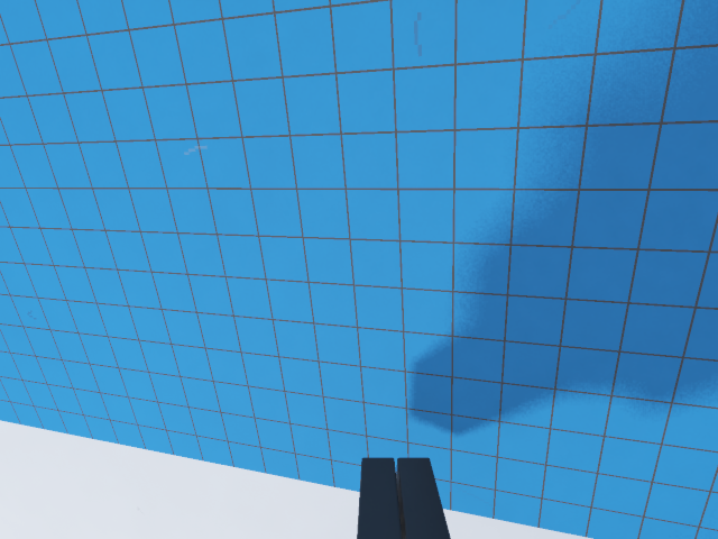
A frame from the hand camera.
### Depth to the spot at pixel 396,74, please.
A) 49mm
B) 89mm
B)

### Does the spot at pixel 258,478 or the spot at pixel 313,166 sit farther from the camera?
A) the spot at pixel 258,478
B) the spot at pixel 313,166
A)

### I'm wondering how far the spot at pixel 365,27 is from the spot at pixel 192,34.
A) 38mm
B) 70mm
A)

